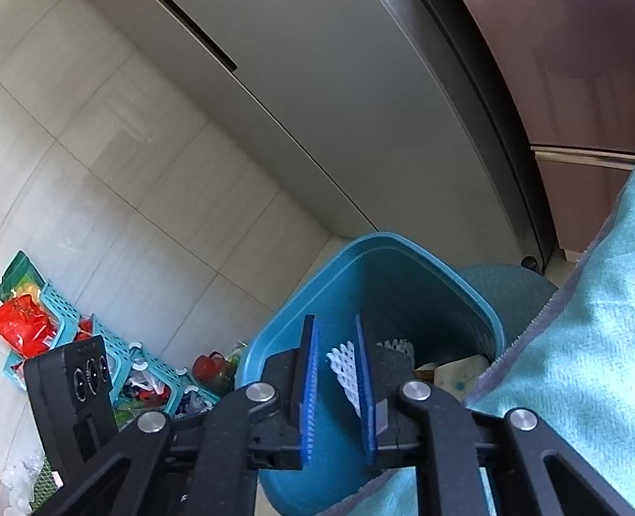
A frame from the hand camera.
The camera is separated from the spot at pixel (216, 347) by 139.5 centimetres.
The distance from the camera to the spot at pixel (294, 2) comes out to 43.1 centimetres.
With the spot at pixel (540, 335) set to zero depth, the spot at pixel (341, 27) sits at 31.3 centimetres.
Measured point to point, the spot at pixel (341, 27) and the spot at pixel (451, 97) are 19.4 centimetres apart.
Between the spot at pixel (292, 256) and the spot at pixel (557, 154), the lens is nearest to the spot at pixel (557, 154).
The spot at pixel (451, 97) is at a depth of 44.6 centimetres.
